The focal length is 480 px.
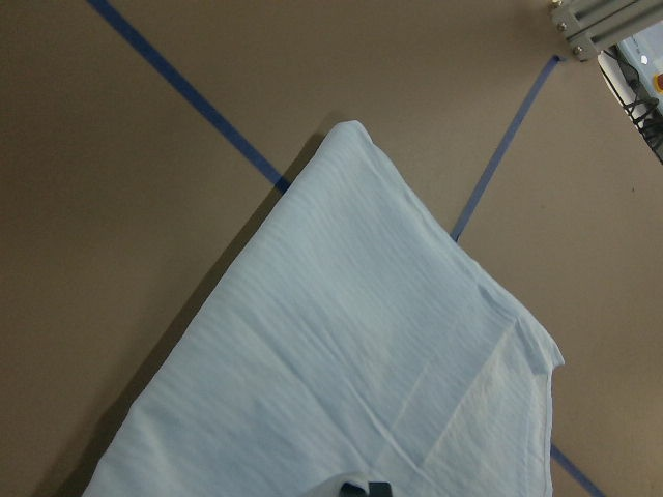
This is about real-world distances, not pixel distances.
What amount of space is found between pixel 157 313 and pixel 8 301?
0.073m

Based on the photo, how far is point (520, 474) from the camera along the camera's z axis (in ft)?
1.310

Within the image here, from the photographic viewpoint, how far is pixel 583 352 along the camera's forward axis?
47.4cm

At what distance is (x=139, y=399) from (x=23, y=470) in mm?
61

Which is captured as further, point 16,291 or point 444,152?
point 444,152

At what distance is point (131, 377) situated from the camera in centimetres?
26.7

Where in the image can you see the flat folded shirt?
(342, 353)

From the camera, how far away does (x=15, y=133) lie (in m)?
0.256

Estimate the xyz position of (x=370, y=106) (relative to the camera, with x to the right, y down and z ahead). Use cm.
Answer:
(3.1, -11.6, 38.5)

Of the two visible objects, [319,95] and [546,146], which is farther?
[546,146]

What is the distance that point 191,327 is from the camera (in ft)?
0.941

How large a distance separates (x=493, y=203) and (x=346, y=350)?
8.17 inches

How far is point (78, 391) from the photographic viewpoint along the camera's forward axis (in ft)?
0.832

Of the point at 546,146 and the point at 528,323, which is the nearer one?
the point at 528,323

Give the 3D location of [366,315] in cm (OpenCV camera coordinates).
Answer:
(2.5, 4.6, 34.8)

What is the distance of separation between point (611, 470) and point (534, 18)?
46.9 cm

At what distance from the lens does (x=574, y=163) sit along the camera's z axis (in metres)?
0.515

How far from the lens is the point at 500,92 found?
47.0 cm
